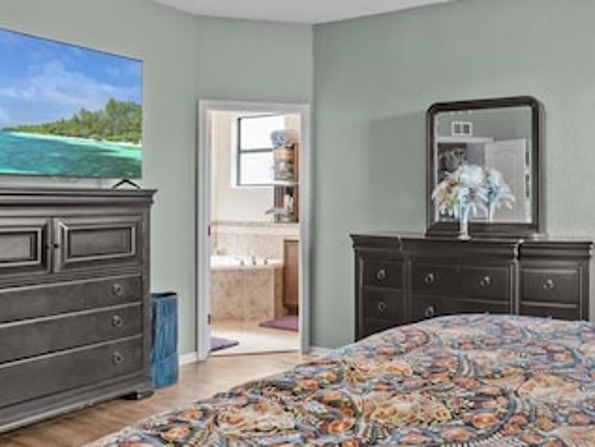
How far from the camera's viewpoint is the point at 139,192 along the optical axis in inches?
172

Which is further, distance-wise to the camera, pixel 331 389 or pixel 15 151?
pixel 15 151

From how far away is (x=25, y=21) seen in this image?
4.35m

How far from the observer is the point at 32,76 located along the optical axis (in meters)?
4.20

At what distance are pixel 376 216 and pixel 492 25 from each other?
67.8 inches

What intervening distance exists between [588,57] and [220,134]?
5.07m

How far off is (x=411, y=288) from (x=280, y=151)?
3.55 metres

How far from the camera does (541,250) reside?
382 cm

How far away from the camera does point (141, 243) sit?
4.48m

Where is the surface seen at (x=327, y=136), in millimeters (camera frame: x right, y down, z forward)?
(261, -727, 5425)

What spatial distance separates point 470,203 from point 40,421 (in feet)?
9.60

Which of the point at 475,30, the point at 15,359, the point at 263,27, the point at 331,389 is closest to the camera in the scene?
the point at 331,389

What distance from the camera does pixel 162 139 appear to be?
17.0 feet

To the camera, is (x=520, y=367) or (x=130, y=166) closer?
(x=520, y=367)

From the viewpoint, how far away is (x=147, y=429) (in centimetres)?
158

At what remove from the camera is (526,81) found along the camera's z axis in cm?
432

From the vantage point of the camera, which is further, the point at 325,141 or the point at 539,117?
the point at 325,141

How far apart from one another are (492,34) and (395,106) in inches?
37.6

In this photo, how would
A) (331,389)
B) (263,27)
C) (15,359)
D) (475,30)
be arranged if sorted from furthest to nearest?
(263,27) → (475,30) → (15,359) → (331,389)

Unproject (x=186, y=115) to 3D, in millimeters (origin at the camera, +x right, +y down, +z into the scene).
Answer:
(-846, -860, 5358)

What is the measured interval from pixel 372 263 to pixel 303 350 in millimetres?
1335

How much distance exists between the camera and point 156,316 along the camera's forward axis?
15.7 ft

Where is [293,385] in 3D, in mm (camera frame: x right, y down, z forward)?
(-2, 447, 1858)
